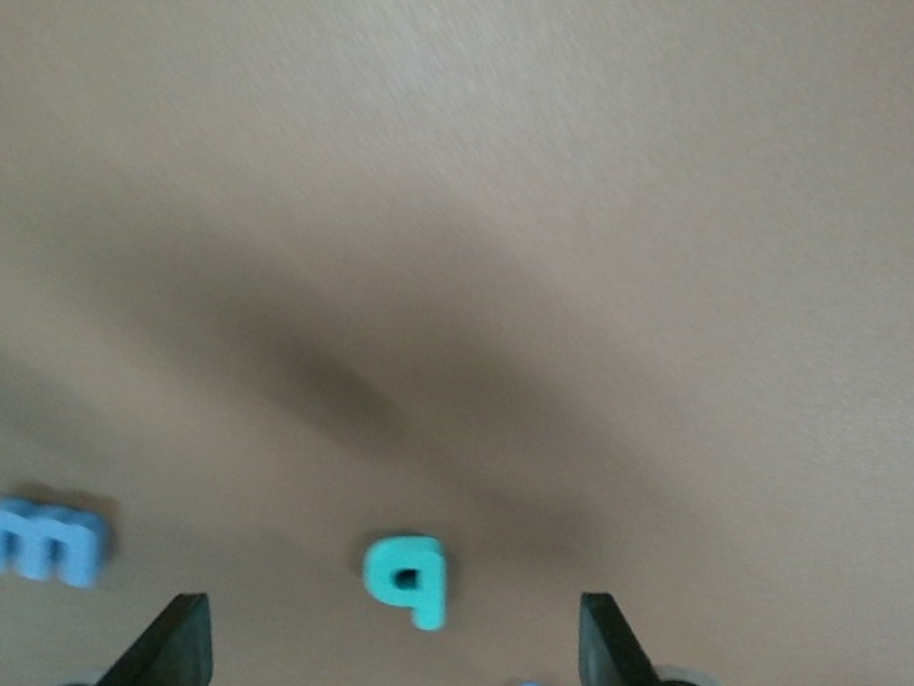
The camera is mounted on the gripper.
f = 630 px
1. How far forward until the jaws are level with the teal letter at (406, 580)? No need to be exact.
0.05 m
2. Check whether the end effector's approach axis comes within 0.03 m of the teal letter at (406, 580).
yes
